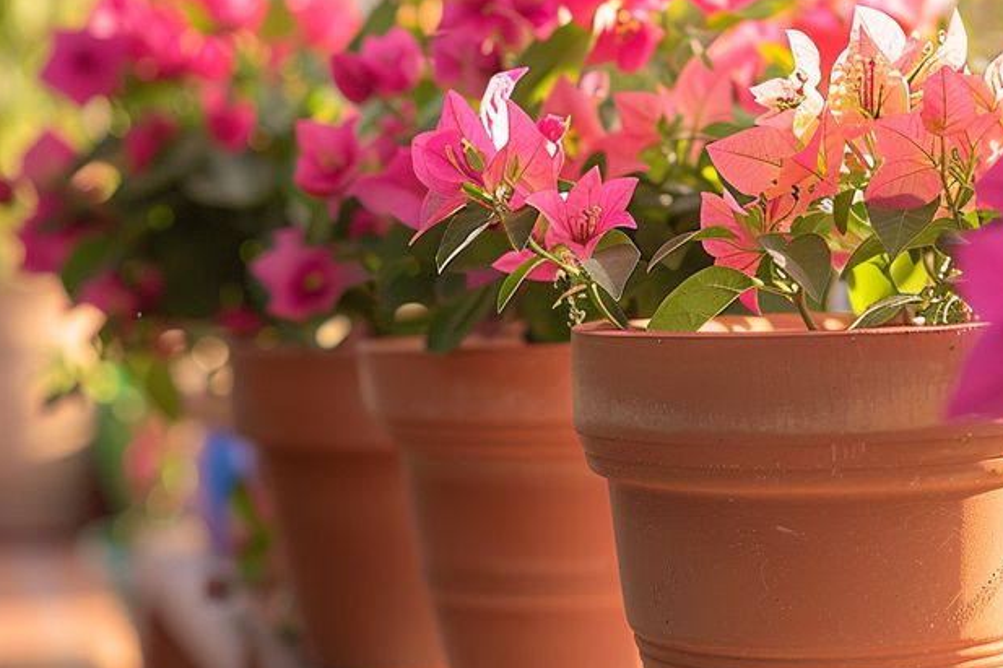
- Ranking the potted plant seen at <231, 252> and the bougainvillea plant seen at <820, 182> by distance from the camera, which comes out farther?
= potted plant
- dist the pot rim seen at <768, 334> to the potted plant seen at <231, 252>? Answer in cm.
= 87
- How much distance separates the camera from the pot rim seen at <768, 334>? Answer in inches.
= 43
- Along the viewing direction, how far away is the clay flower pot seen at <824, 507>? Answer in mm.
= 1112
